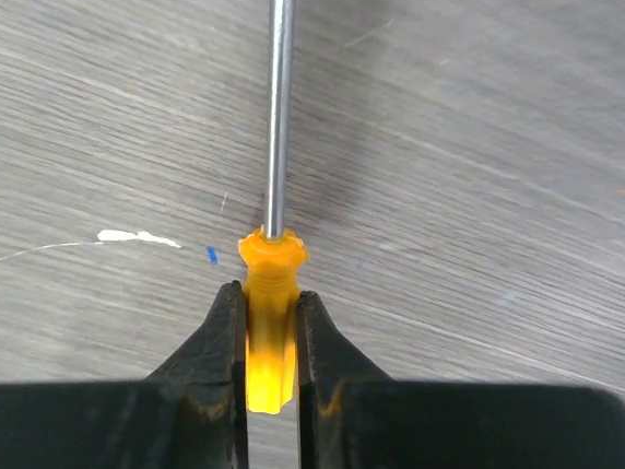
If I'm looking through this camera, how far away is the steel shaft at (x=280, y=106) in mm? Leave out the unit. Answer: 126
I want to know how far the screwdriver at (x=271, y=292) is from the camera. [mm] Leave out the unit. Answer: 126
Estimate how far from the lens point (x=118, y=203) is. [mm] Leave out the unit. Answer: 158
